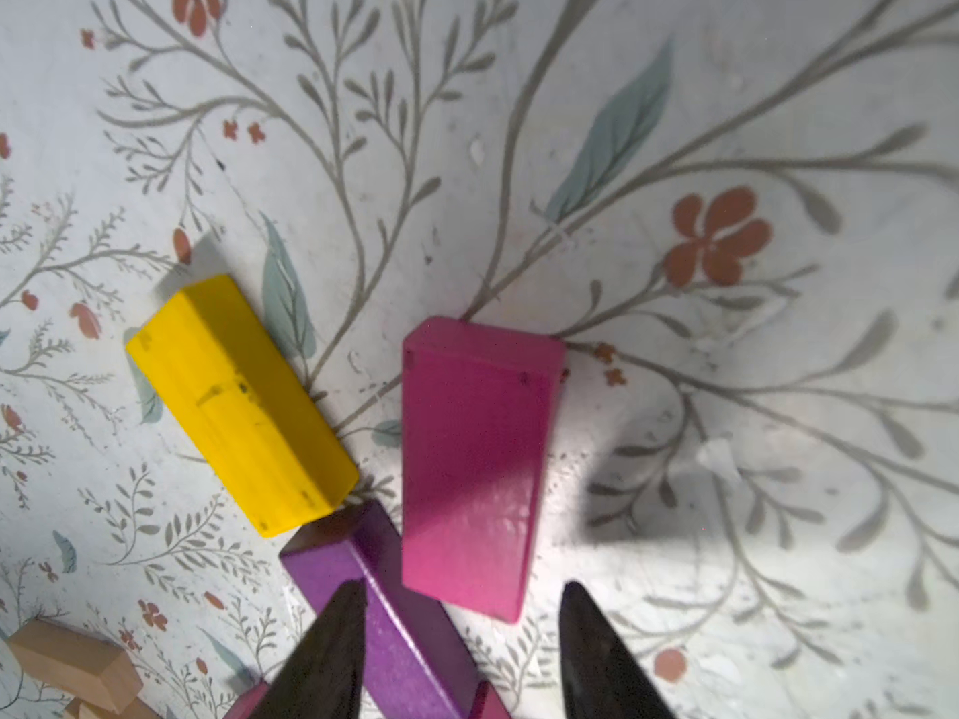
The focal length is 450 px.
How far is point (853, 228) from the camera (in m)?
0.067
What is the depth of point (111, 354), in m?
0.139
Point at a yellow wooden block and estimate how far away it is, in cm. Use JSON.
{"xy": [205, 353], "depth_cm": 10.3}
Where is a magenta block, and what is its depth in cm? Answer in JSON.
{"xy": [482, 376], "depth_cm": 8.0}
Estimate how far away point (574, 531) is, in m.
0.104
